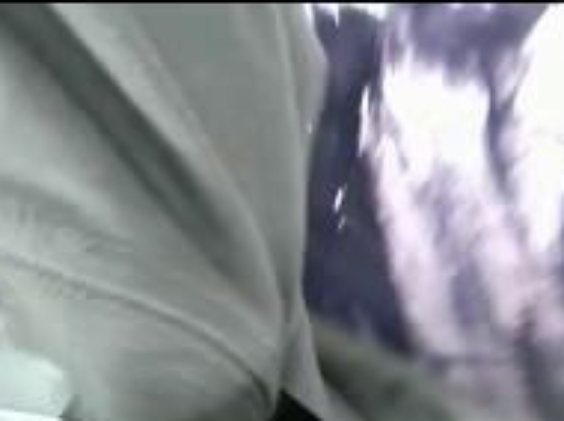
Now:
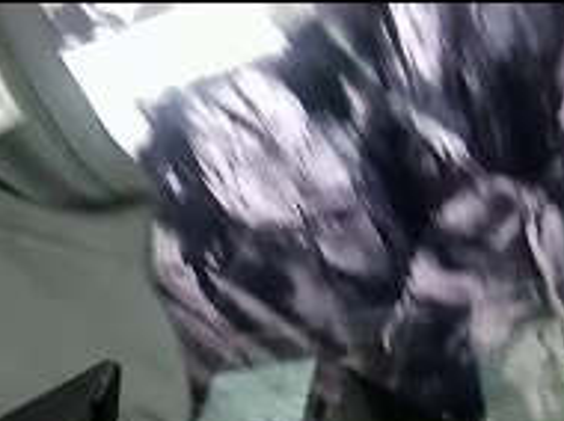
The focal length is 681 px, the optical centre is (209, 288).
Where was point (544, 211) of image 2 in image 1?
out of view
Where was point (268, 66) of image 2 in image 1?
out of view
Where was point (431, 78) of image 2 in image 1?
out of view
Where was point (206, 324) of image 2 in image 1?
[516, 248]
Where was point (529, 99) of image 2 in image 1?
out of view
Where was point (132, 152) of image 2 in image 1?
out of view
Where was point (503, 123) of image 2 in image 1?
out of view
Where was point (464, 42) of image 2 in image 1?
out of view
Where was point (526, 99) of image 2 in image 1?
out of view
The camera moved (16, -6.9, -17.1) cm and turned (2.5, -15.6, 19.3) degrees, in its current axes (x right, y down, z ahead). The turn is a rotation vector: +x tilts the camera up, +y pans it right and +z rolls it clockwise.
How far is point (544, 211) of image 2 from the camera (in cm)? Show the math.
Match in image 1: out of view, so can't triangulate
Estimated depth ≈ 28.4 cm
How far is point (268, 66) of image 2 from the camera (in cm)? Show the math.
Match in image 1: out of view, so can't triangulate
Estimated depth ≈ 27.6 cm
